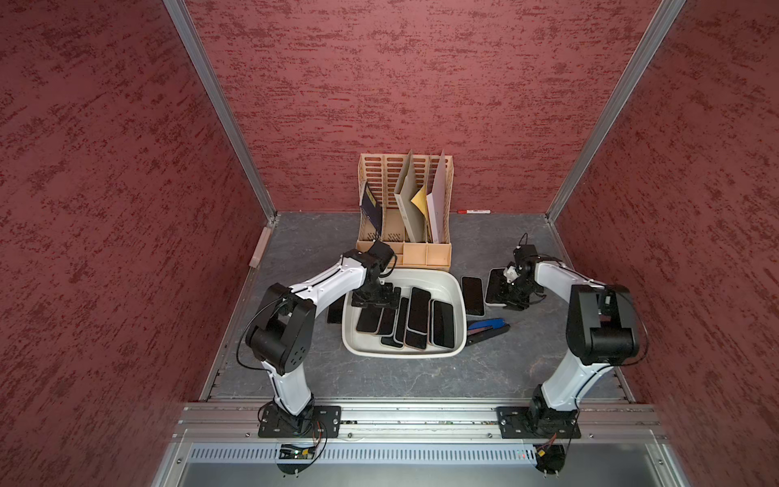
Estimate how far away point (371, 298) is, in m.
0.794
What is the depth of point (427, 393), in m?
0.807
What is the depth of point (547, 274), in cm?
67.2
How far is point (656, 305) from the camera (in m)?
0.769
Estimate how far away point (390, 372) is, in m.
0.838
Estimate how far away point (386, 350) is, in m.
0.888
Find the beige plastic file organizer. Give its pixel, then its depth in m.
(406, 252), 1.043 m
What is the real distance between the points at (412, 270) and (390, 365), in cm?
30.0
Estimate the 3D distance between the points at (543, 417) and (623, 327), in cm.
30.3
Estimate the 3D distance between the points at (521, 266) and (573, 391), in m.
0.289
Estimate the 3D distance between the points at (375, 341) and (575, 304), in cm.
56.2
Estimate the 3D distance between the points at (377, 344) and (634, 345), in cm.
61.5
